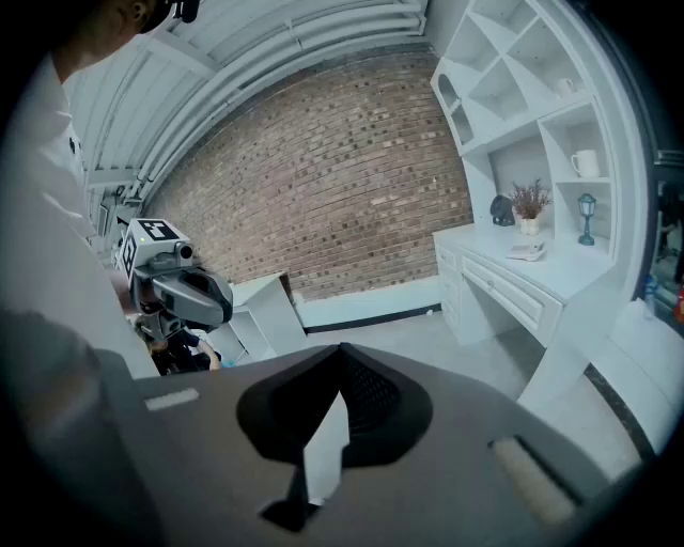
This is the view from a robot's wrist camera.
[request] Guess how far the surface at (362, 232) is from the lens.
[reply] 4.3 ft
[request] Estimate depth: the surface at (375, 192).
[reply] 3.9 ft
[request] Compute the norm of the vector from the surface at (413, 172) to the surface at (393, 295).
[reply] 3.5 ft
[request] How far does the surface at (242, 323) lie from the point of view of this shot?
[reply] 4.3 ft
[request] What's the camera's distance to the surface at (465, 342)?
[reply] 3.1 ft
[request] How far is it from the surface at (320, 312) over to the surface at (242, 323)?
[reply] 2.5 ft
